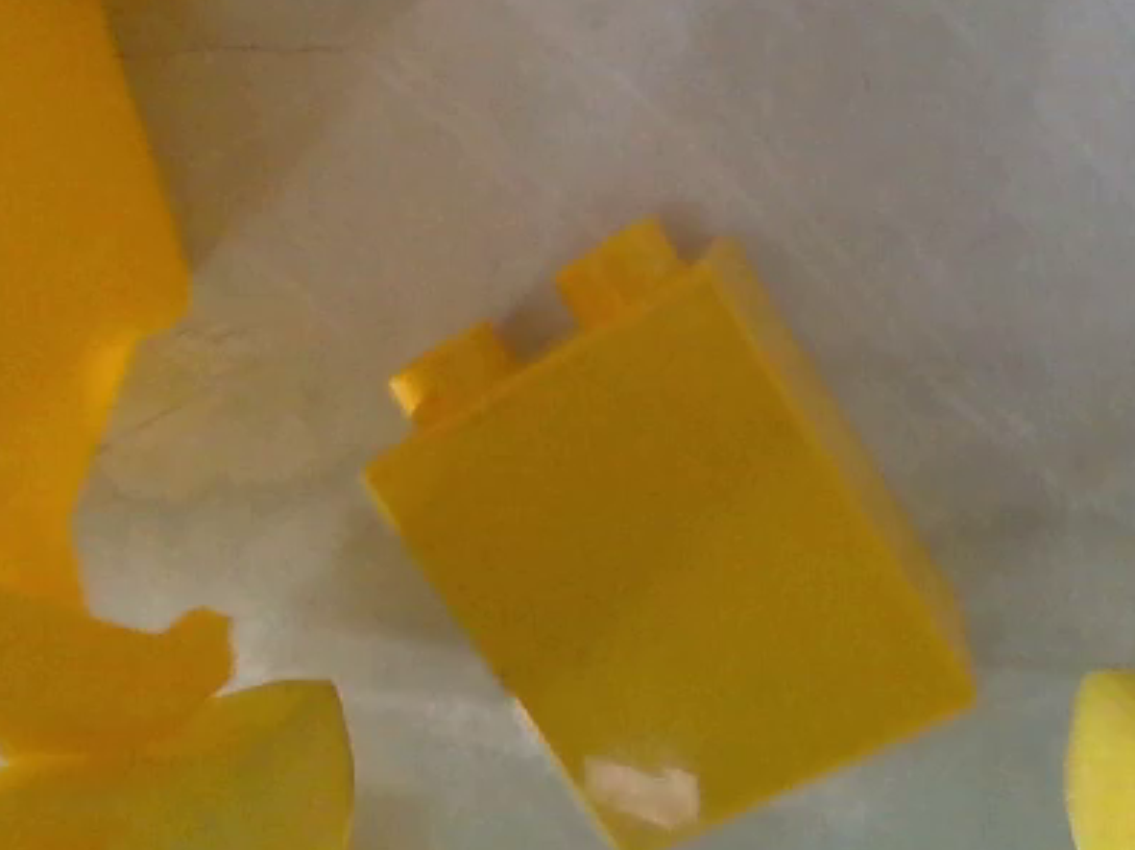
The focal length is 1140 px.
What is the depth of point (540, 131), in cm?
9.4
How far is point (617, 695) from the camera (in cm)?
8.7
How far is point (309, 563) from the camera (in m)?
0.106
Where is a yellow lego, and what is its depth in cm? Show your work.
Location: (646, 508)
Endpoints: (546, 355), (807, 776)
Apparent span = sqrt((807 - 546)^2 + (776 - 355)^2) = 495 px
Real span ≈ 3.8 cm
Distance = focal length * real span / apparent span = 1140 * 3.8 / 495 = 8.8 cm
